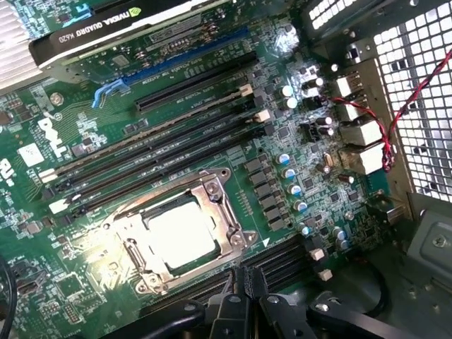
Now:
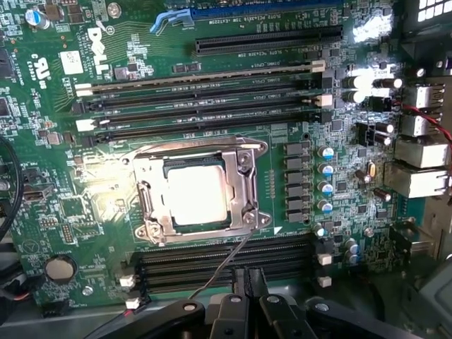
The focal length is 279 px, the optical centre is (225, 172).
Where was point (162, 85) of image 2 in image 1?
[117, 149]
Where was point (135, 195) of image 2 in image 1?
[125, 254]
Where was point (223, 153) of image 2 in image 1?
[192, 190]
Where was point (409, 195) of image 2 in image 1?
[366, 172]
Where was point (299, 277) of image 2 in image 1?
[302, 279]
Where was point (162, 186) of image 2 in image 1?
[146, 237]
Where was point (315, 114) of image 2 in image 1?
[259, 130]
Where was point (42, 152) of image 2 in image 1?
[26, 243]
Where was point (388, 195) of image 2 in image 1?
[350, 178]
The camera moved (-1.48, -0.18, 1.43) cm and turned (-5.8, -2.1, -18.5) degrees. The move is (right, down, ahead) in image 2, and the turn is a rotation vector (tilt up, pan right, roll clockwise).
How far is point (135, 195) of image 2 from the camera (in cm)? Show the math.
Same point in image 1: (125, 254)
Lens distortion: small
Without the rotation = (125, 254) rotated by (5.8, 2.1, 18.5) degrees = (122, 191)
Shift in x = 122 - 135 = -13 px
Pixels from centre = 122 - 225 = -103 px
Depth = (focal length * move right - pixels from centre * move ahead) / shift = (279 * (-1.48) - (-103) * 1.43) / (-13) = (-412.92 - (-147.29)) / (-13) = -265.63 / (-13) = 20.4 cm
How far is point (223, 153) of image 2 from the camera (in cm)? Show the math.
Same point in image 1: (192, 190)
Lens distortion: small
Without the rotation = (192, 190) rotated by (5.8, 2.1, 18.5) degrees = (203, 152)
Shift in x = 203 - 223 = -20 px
Pixels from centre = 203 - 225 = -22 px
Depth = (focal length * move right - pixels from centre * move ahead) / shift = (279 * (-1.48) - (-22) * 1.43) / (-20) = (-412.92 - (-31.46)) / (-20) = -381.46 / (-20) = 19.1 cm
